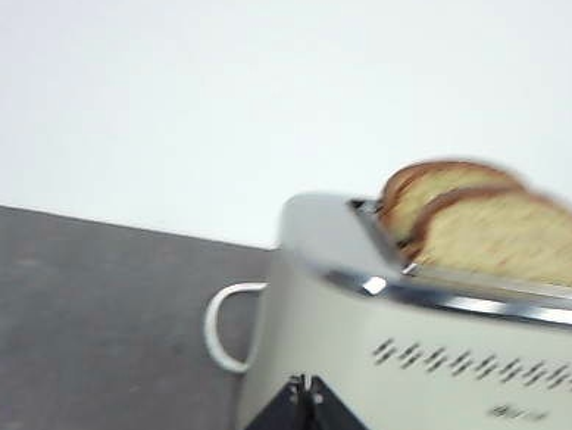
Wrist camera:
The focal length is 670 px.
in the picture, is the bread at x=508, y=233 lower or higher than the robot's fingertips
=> higher
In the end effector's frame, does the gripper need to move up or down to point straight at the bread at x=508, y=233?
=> down
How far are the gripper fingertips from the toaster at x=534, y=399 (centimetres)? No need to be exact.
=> 25 cm
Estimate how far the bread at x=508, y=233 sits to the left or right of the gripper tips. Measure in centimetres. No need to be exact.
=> right: 11 cm
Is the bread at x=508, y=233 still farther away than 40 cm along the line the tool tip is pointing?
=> no
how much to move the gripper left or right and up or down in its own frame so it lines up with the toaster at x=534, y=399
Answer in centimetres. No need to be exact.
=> right: 12 cm, down: 11 cm
